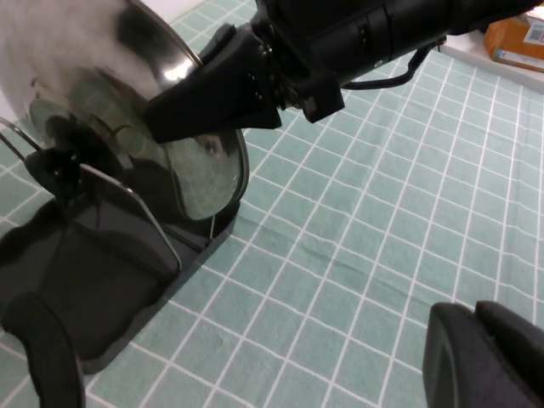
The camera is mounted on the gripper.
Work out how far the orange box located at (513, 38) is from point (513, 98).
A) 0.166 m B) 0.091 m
B
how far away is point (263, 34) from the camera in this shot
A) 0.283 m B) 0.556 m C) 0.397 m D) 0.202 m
A
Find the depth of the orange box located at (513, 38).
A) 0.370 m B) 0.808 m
B
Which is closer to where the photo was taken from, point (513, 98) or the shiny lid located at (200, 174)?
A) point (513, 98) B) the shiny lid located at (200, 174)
B
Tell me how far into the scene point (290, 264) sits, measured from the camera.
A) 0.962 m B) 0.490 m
B
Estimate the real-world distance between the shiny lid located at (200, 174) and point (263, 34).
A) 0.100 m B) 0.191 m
A
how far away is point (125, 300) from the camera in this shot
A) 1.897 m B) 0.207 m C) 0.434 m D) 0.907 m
C
